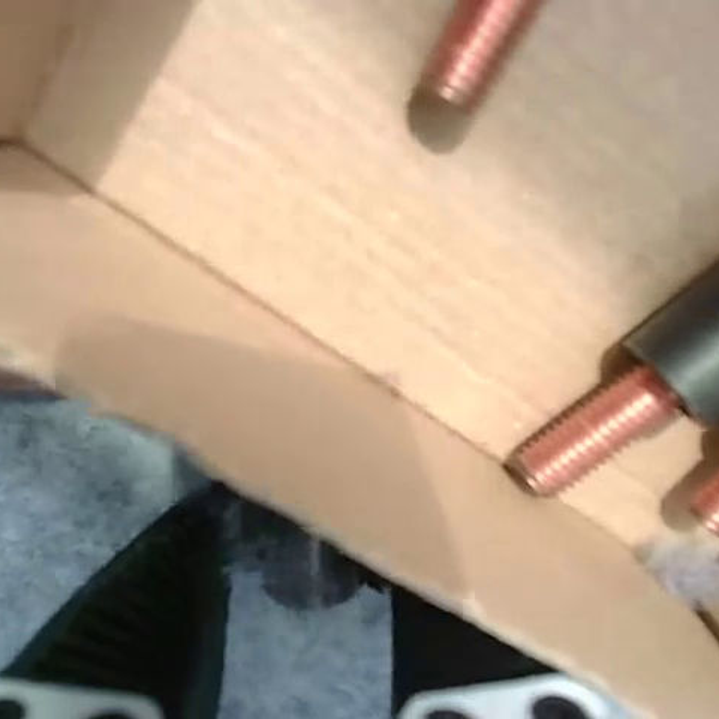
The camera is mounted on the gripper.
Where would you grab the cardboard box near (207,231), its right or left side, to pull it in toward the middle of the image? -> Right.
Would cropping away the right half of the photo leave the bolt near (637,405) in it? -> No.
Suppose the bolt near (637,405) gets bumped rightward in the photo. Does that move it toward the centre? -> No.
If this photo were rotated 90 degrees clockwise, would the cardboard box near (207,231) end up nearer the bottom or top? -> Top.
